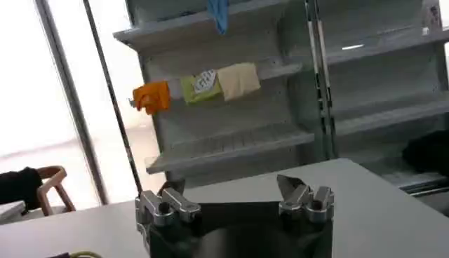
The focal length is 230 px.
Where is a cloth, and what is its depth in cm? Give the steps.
Position in the image: (237, 76)
Edge pixels: (221, 85), (256, 75)
Apparent size = √((256 − 221)² + (85 − 75)²) = 36 px
Real size ≈ 18.4 cm
Depth = focal length × real size / apparent size = 230 × 18.4 / 36 = 117.6 cm
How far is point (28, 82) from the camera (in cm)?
181.8
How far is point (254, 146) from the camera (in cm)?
122.1
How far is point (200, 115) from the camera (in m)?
1.560
